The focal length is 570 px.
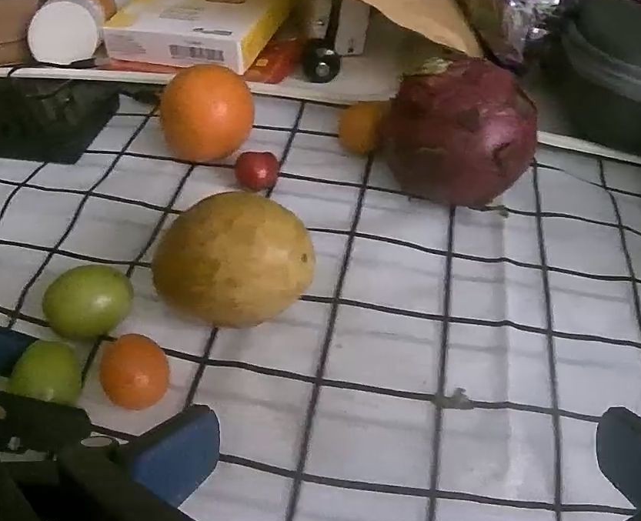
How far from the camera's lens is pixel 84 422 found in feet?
0.60

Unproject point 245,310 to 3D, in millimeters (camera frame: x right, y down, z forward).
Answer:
(-27, 18, 209)

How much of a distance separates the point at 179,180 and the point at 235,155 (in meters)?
0.04

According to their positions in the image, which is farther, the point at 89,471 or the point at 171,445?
the point at 171,445

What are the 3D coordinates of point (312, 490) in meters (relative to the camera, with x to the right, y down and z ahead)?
(-0.005, 0.079, 0.188)

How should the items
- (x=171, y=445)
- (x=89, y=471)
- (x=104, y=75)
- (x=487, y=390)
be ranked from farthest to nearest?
1. (x=104, y=75)
2. (x=487, y=390)
3. (x=171, y=445)
4. (x=89, y=471)

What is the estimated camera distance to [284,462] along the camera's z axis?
19.6 cm

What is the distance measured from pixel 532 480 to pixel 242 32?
1.001 ft

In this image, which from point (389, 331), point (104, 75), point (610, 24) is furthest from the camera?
point (104, 75)

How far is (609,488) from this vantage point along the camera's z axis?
18.4 cm

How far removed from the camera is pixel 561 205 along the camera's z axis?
29.3cm

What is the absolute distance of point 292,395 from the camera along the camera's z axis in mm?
215

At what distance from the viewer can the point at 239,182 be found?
296 mm

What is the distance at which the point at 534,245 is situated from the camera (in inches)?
10.65

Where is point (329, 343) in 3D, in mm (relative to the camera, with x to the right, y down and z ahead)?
(3, 33, 231)

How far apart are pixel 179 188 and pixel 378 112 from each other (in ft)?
0.38

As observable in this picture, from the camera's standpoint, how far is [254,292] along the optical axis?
205 millimetres

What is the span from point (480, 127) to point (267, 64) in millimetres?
180

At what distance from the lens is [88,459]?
84mm

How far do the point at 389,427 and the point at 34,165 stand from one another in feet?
0.81

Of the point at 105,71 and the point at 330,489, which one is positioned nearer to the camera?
the point at 330,489

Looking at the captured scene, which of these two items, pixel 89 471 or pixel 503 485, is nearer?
pixel 89 471

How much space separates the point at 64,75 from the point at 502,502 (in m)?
0.36
